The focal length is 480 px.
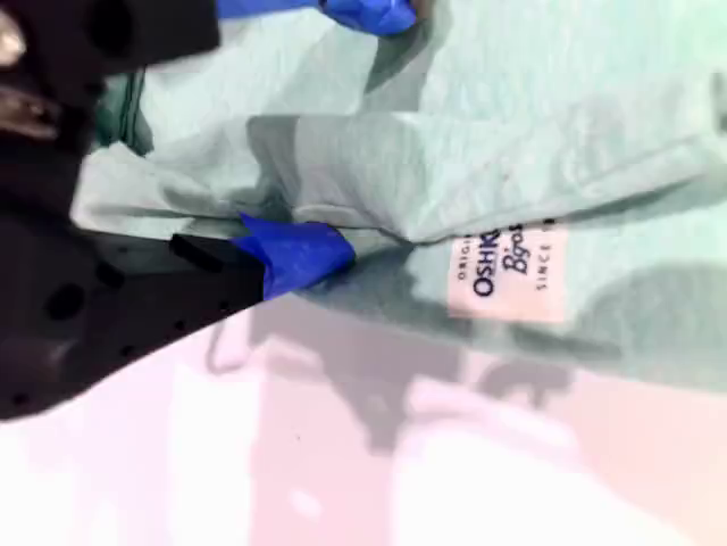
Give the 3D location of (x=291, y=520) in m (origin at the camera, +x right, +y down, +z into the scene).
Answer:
(-0.027, 0.079, 0.138)

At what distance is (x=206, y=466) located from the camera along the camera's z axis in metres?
0.16

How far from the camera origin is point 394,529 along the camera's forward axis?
11.6cm

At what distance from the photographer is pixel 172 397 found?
17.0 cm

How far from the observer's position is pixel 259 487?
0.479 feet

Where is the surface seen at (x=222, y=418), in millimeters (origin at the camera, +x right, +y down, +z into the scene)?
(-52, 53, 154)

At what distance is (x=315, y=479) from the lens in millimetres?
131

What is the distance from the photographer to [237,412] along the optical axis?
14.8 cm

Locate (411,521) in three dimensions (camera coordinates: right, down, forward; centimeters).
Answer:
(0.5, 6.5, 11.4)

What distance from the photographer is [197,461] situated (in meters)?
0.17

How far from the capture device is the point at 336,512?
0.418 ft

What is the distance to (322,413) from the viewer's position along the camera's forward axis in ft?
0.42
